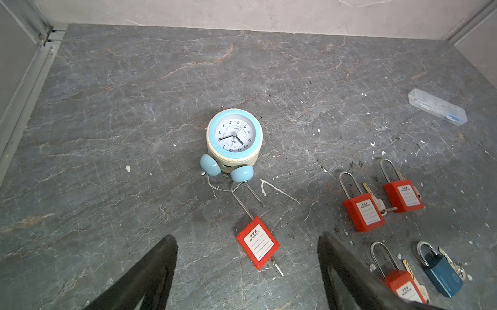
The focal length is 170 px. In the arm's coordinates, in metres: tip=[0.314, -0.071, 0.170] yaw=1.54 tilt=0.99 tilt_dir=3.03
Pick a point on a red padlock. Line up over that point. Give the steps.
Red padlock: pixel (257, 242)
Spot straight below the gripper: (231, 251)
Error right in the image ~ 0.032 m
Error up in the image ~ 0.008 m
Image right, in the arm's axes = (cos(yaw), sin(yaw)) = (cos(1.54), sin(1.54)) = (0.031, 1.000)
Image up, in the arm's axes = (-sin(yaw), cos(yaw)) = (-1.000, 0.031)
Move = error right * image right + error up * image up = 0.032 * (0.031, 1.000) + 0.008 * (-1.000, 0.031) = (-0.007, 0.032) m
Goal = tip + move = (0.314, -0.071) + (-0.007, 0.032) = (0.307, -0.039) m
Length of the move = sqrt((-0.007)**2 + 0.032**2) = 0.033 m
Already lined up (within 0.02 m)? 0.033 >= 0.02, so no
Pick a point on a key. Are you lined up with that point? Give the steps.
Key: pixel (277, 268)
Spot straight below the gripper: (231, 251)
Error right in the image ~ 0.061 m
Error up in the image ~ -0.019 m
Image right, in the arm's axes = (cos(yaw), sin(yaw)) = (cos(1.54), sin(1.54)) = (0.031, 1.000)
Image up, in the arm's axes = (-sin(yaw), cos(yaw)) = (-1.000, 0.031)
Move = error right * image right + error up * image up = 0.061 * (0.031, 1.000) + (-0.019) * (-1.000, 0.031) = (0.021, 0.060) m
Goal = tip + move = (0.314, -0.071) + (0.021, 0.060) = (0.335, -0.011) m
Length of the move = sqrt(0.021**2 + 0.060**2) = 0.064 m
Lined up (within 0.02 m)? 0.064 >= 0.02, so no
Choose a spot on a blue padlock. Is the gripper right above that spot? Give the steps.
Blue padlock: pixel (442, 274)
Spot straight below the gripper: (231, 251)
Error right in the image ~ 0.296 m
Error up in the image ~ -0.029 m
Image right, in the arm's axes = (cos(yaw), sin(yaw)) = (cos(1.54), sin(1.54)) = (0.031, 1.000)
Image up, in the arm's axes = (-sin(yaw), cos(yaw)) = (-1.000, 0.031)
Move = error right * image right + error up * image up = 0.296 * (0.031, 1.000) + (-0.029) * (-1.000, 0.031) = (0.038, 0.295) m
Goal = tip + move = (0.314, -0.071) + (0.038, 0.295) = (0.352, 0.224) m
Length of the move = sqrt(0.038**2 + 0.295**2) = 0.297 m
Lined up (within 0.02 m)? 0.297 >= 0.02, so no
